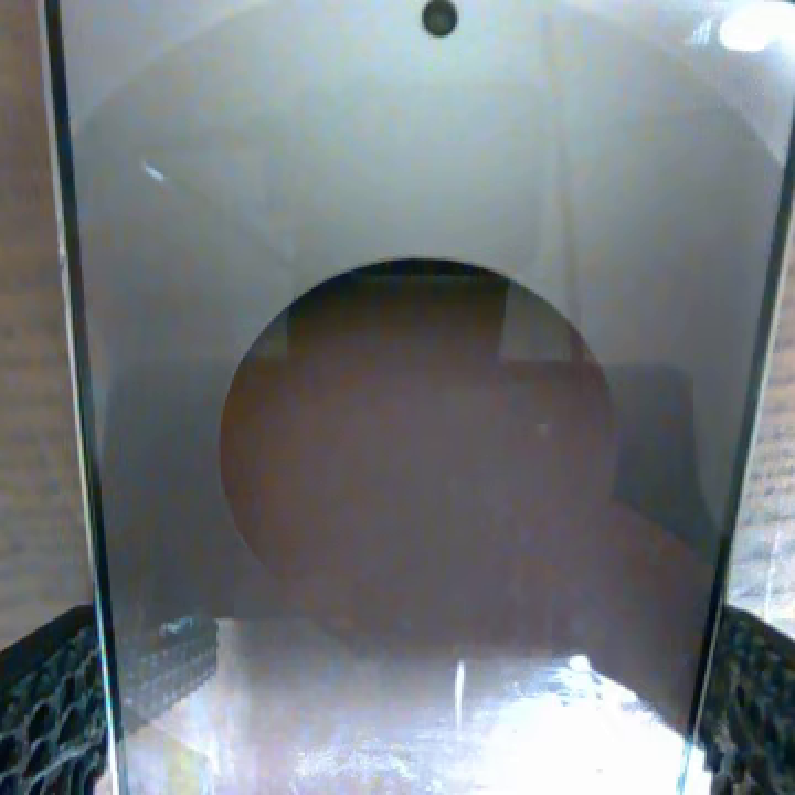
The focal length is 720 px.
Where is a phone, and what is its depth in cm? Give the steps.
Position in the image: (427, 208)
Opposite edges: (78, 396), (758, 396)
Size in the image = 758 - 78 = 680 px
Actual size ≈ 8.5 cm
Distance = focal length * actual size / size in the image = 720 * 8.5 / 680 = 9.0 cm
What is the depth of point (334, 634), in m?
0.098
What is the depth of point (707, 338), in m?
0.090
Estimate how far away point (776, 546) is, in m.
0.099
